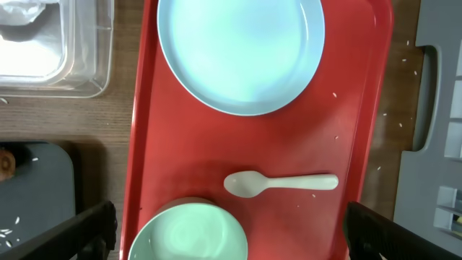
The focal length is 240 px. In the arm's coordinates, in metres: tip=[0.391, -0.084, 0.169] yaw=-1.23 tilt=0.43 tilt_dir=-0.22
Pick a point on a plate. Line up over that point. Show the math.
Plate: pixel (242, 50)
Where the gripper would land: (192, 146)
Gap right in the picture ~ 0.054 m
Gap up in the picture ~ 0.108 m
Picture right, in the arm's axes = (cos(yaw), sin(yaw)) = (cos(-1.23), sin(-1.23)) = (0.334, -0.942)
Picture up, in the arm's axes = (-sin(yaw), cos(yaw)) = (0.942, 0.334)
Move = gap right * picture right + gap up * picture up = 0.054 * (0.334, -0.942) + 0.108 * (0.942, 0.334) = (0.120, -0.015) m
Goal = tip + move = (0.391, -0.084) + (0.120, -0.015) = (0.511, -0.099) m
Distance to move = sqrt(0.120**2 + (-0.015)**2) = 0.121 m
Lined up before moving (within 0.02 m)? 0.121 >= 0.02, so no
